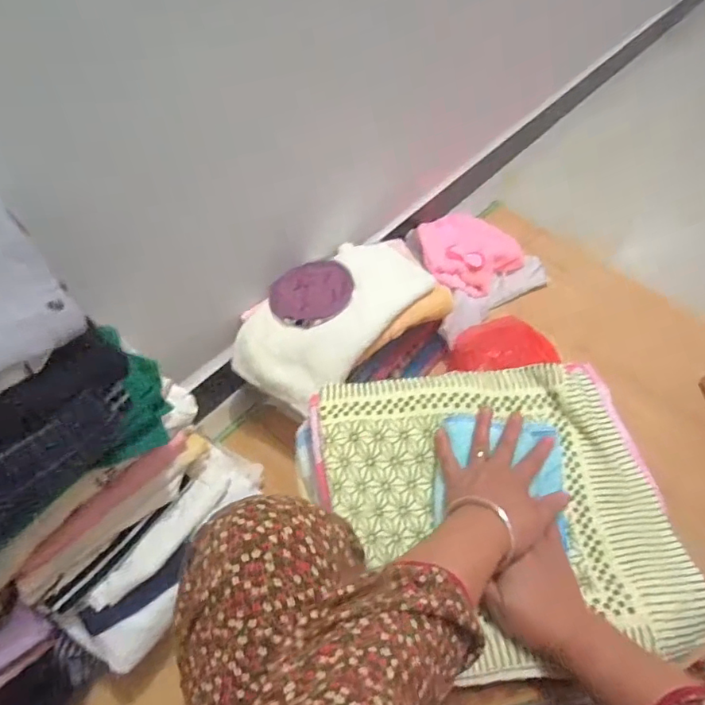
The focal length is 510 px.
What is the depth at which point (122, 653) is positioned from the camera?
1.938ft

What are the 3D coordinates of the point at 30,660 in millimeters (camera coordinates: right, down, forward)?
(-381, 366, 595)

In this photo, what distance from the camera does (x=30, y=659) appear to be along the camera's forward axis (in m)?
0.595

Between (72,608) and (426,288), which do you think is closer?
(72,608)

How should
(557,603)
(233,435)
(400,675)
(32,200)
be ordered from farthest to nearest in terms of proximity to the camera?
(233,435)
(32,200)
(557,603)
(400,675)

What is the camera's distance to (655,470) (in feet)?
4.089

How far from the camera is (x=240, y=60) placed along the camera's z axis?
818 millimetres

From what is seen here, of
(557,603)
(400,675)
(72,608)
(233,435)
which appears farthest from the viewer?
(233,435)

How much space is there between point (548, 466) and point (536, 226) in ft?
2.843

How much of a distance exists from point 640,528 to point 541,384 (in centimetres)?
18.4

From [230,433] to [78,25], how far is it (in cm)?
62.7

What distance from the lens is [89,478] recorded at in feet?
1.860

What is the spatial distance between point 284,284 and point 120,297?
0.247 metres

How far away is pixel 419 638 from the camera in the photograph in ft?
0.993

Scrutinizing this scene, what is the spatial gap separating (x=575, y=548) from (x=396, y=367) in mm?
448

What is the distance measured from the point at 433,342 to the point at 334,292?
0.800ft

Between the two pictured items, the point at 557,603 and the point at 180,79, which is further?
the point at 180,79

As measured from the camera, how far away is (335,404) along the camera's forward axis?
0.579 meters

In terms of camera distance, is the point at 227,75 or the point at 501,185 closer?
the point at 227,75

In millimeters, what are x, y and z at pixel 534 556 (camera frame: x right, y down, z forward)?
(172, 193, 461)

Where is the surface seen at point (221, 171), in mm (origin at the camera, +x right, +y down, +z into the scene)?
(-213, -293, 856)

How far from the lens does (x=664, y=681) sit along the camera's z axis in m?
0.355

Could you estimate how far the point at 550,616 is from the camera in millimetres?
415
